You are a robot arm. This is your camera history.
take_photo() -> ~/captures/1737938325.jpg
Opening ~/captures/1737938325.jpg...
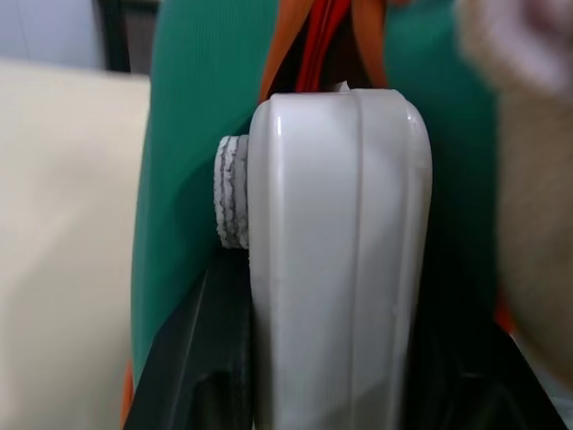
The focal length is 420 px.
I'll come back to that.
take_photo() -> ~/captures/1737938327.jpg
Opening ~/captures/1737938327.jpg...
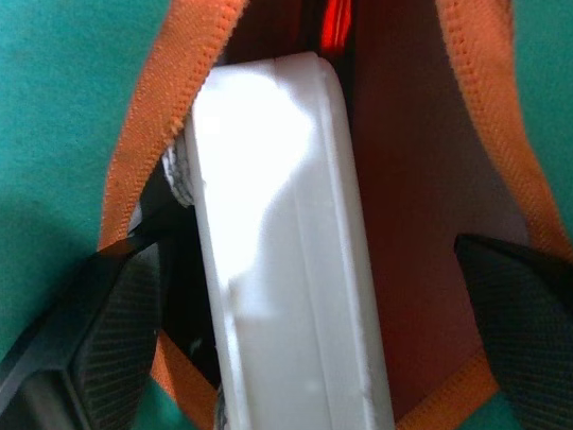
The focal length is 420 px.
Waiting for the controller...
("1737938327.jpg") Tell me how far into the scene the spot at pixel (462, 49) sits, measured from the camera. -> 71 mm.
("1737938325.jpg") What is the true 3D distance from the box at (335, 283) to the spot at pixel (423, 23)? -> 47 mm.
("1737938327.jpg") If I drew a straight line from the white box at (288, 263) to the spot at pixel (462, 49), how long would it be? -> 47 mm.
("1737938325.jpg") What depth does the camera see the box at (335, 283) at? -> 62 mm.
